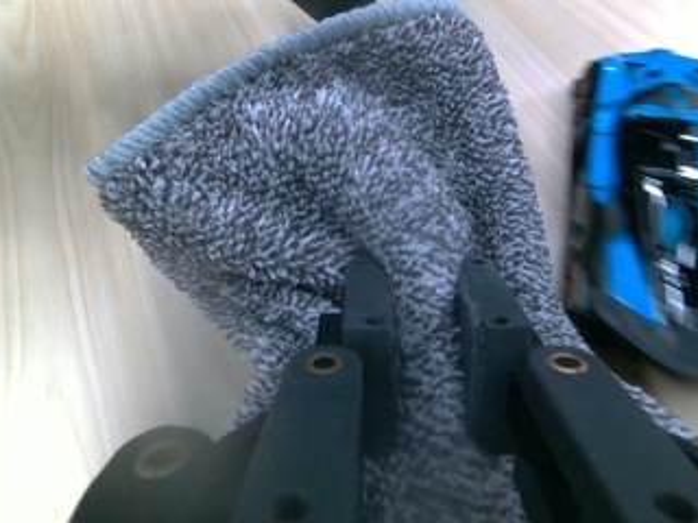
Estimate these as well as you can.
Would you say pixel (282, 443) lies more than 0.03m from where the camera is? -> Yes
Which is farther away in this picture, pixel (507, 25) or pixel (452, 105)? -> Pixel (507, 25)
From where this photo was taken, how far away is the grey terry cloth at (350, 173)? -> 0.099m
Next: pixel (334, 408) or pixel (59, 362), which is closer to the camera? -> Pixel (334, 408)
What depth would a depth sensor at the camera report for pixel (363, 53)? -> 0.099m
